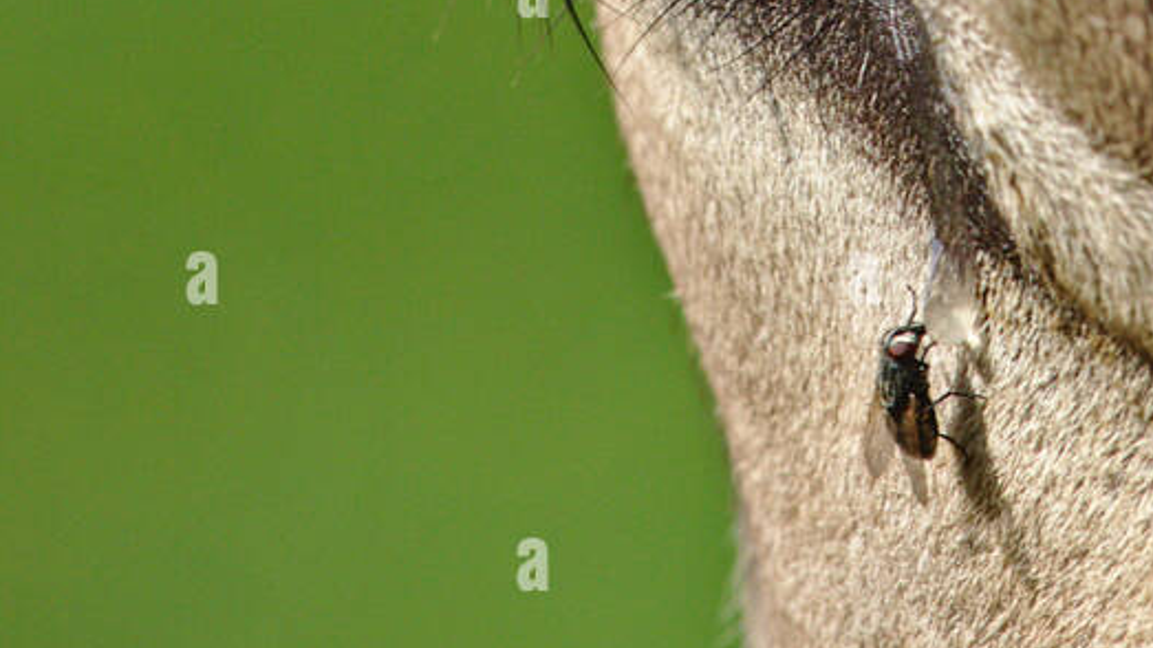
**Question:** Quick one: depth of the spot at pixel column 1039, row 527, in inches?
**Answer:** The spot at pixel column 1039, row 527 sits about 7.5 inches away.

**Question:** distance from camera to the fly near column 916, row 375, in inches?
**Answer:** Somewhere near 7.5 inches.

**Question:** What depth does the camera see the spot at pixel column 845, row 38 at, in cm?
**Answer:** It's about 19.5 centimetres away.

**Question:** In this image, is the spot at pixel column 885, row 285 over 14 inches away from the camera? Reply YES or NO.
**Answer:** NO.

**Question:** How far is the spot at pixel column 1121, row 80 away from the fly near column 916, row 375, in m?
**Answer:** It's about 0.028 metres.

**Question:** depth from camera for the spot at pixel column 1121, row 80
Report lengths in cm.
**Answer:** 16.9 centimetres.

